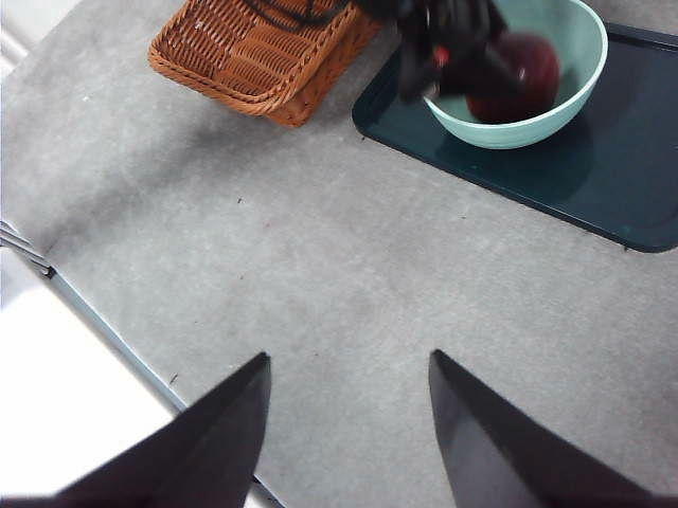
- What lateral correction lines the TCP up with the dark tray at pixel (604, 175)? Don't use digits.
- seven inches to the right
- The pale teal ceramic bowl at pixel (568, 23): lateral and vertical shift needed to align the TCP? Don't use digits.
- six inches to the right, then four inches up
- remaining fingertip advance to the pale teal ceramic bowl? Don't use digits.
- ten inches
